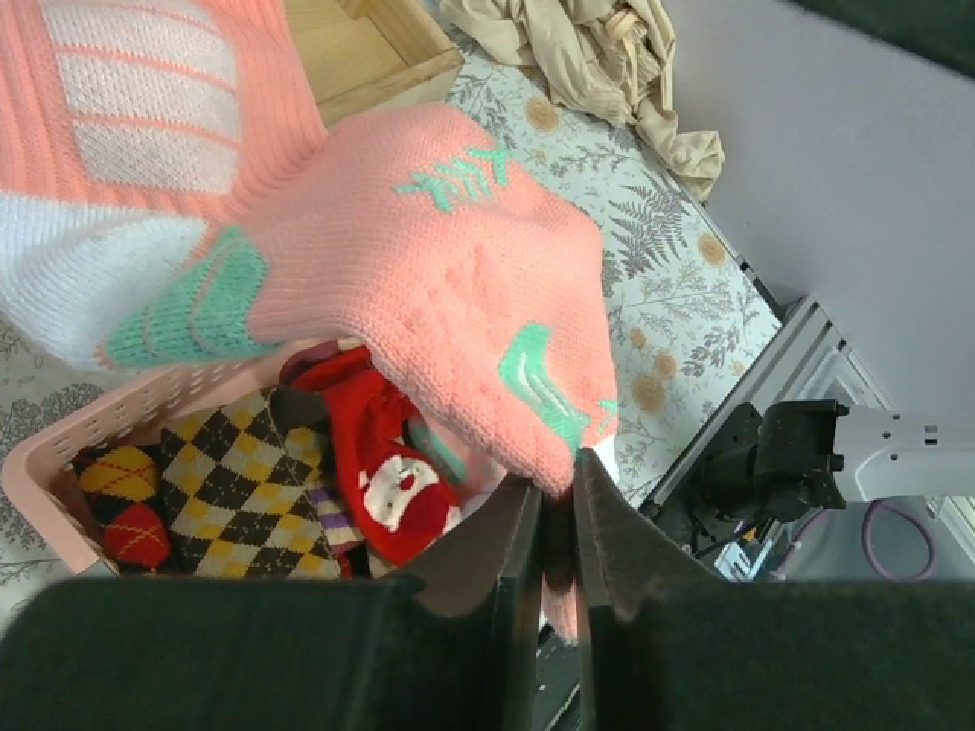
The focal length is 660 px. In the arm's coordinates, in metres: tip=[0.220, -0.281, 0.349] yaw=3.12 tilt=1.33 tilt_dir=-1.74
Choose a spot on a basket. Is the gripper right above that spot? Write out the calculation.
Basket: at (169, 392)
Spot straight below the gripper: (285, 583)
Offset right in the image ≈ -0.088 m
Offset up in the image ≈ 0.096 m
Image right, in the arm's axes = (cos(yaw), sin(yaw)) = (cos(3.12), sin(3.12)) = (-1.000, 0.022)
Image up, in the arm's axes = (-sin(yaw), cos(yaw)) = (-0.022, -1.000)
Move = offset right * image right + offset up * image up = -0.088 * (-1.000, 0.022) + 0.096 * (-0.022, -1.000) = (0.086, -0.098) m
New position = tip + move = (0.220, -0.281) + (0.086, -0.098) = (0.306, -0.379) m
Distance to move = sqrt(0.086^2 + (-0.098)^2) = 0.130 m
Lined up (within 0.02 m)? 0.130 >= 0.02, so no
